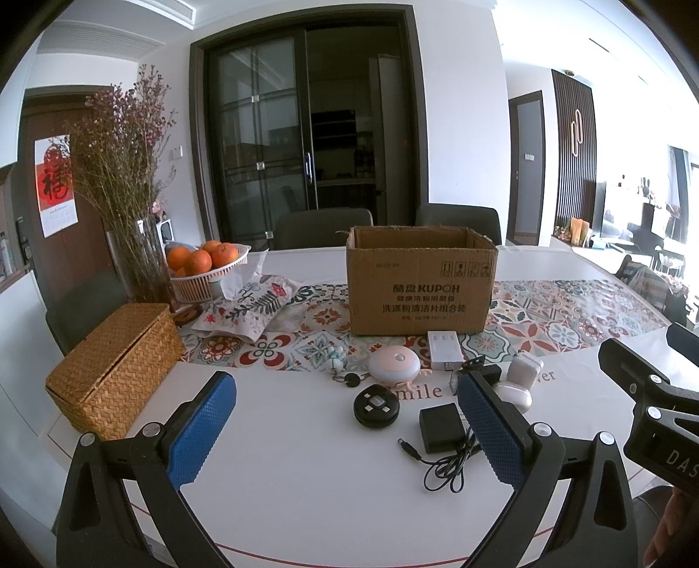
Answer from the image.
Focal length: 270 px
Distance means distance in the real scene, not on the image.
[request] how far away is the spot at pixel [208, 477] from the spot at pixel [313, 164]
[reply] I get 174.5 centimetres.
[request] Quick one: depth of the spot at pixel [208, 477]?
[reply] 22.0 centimetres from the camera.
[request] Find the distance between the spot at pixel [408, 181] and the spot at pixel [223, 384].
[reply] Approximately 186.8 centimetres.
